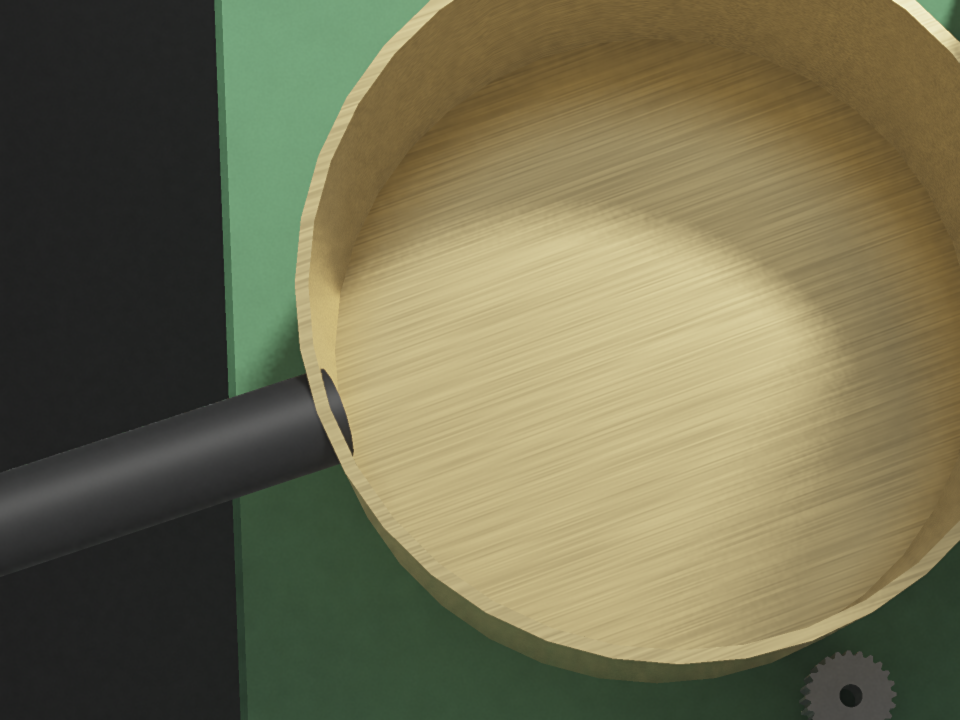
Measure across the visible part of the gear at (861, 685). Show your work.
Actual span ≈ 2.1 cm
Edges: (806, 685), (893, 685)
Span in pixels = 893 - 806 = 87 px
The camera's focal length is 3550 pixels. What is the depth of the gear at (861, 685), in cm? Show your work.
Distance from the camera = focal length × actual span / span in pixels = 3550 × 2.1 / 87 = 85.7 cm
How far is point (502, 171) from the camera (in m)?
0.889
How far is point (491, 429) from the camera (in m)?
0.879
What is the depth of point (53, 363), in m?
1.540
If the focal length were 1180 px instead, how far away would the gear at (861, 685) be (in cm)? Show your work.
Distance from the camera = focal length × actual span / span in pixels = 1180 × 2.1 / 87 = 28.5 cm
